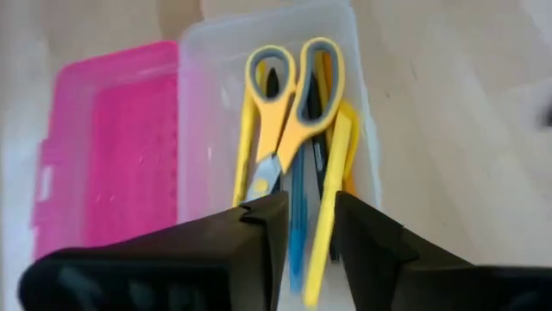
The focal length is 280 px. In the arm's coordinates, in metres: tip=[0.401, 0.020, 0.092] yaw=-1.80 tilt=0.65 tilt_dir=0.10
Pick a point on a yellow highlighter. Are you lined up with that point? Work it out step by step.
Yellow highlighter: pixel (343, 123)
Spot straight below the gripper: (324, 217)
Gap right in the image ≈ 0.017 m
Gap up in the image ≈ 0.065 m
Image right, in the arm's axes = (cos(yaw), sin(yaw)) = (cos(-1.80), sin(-1.80)) = (-0.227, -0.974)
Image up, in the arm's axes = (-sin(yaw), cos(yaw)) = (0.974, -0.227)
Move = gap right × image right + gap up × image up = 0.017 × (-0.227, -0.974) + 0.065 × (0.974, -0.227) = (0.059, -0.031) m
New position = tip + move = (0.401, 0.020) + (0.059, -0.031) = (0.460, -0.011) m
Length of the move = √(0.059² + (-0.031)²) = 0.067 m
Lined up (within 0.02 m)? 0.067 ≥ 0.02, so no
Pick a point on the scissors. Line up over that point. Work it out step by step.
Scissors: pixel (286, 129)
Spot straight below the gripper: (324, 217)
Gap right in the image ≈ -0.024 m
Gap up in the image ≈ 0.063 m
Image right, in the arm's axes = (cos(yaw), sin(yaw)) = (cos(-1.80), sin(-1.80)) = (-0.227, -0.974)
Image up, in the arm's axes = (-sin(yaw), cos(yaw)) = (0.974, -0.227)
Move = gap right × image right + gap up × image up = -0.024 × (-0.227, -0.974) + 0.063 × (0.974, -0.227) = (0.067, 0.009) m
New position = tip + move = (0.401, 0.020) + (0.067, 0.009) = (0.468, 0.029) m
Length of the move = √(0.067² + 0.009²) = 0.068 m
Lined up before moving (within 0.02 m)? 0.068 ≥ 0.02, so no
